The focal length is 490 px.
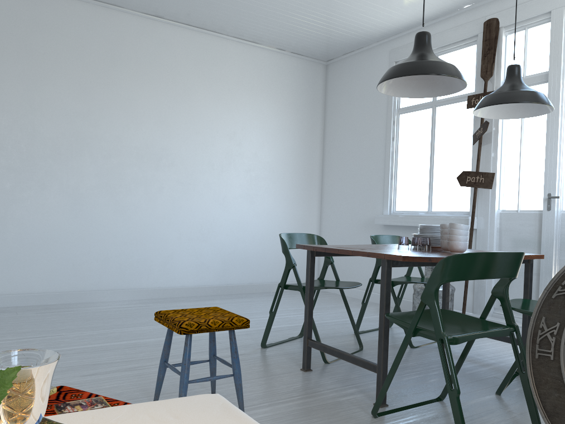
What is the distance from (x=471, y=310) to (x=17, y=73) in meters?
5.80

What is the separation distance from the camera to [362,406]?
9.74 feet

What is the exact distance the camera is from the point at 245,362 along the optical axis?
376 cm

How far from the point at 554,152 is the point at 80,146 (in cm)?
524

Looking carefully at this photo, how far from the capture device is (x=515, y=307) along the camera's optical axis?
10.8ft

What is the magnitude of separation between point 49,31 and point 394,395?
5.43 meters

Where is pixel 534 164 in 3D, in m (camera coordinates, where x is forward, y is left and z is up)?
(5.14, -2.61, 0.49)

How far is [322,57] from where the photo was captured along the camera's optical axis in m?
7.83

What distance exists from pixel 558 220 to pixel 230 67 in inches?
182

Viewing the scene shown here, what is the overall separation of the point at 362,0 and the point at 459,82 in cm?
254

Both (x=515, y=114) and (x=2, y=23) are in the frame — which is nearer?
(x=515, y=114)

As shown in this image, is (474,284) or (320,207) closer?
(474,284)

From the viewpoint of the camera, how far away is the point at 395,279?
491 centimetres

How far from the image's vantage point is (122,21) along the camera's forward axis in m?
6.26

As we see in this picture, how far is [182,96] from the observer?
670 cm

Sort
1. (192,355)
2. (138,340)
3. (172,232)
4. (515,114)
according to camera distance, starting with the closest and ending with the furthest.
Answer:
(192,355) → (138,340) → (515,114) → (172,232)

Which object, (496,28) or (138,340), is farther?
(496,28)

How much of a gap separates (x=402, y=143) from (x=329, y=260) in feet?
9.26

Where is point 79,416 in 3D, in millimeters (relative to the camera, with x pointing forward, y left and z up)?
(946, 391, -394)

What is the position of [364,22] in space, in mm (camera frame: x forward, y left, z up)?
(6396, -1052, 2429)

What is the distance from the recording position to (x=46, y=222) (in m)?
5.79

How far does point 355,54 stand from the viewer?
7.46m

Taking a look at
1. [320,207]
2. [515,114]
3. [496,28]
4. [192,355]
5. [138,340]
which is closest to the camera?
[192,355]
